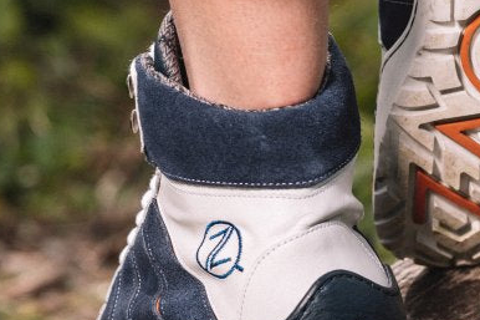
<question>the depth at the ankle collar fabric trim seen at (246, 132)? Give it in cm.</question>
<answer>76.3cm</answer>
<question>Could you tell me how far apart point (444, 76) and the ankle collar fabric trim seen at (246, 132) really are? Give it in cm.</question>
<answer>13.5cm</answer>
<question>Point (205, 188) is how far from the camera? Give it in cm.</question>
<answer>77.6cm</answer>
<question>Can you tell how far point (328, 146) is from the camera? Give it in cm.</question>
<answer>78.1cm</answer>
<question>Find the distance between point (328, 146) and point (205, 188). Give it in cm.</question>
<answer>5.6cm</answer>
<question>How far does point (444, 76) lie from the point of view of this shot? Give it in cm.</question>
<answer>86.4cm</answer>
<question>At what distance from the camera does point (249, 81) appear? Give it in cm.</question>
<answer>76.3cm</answer>
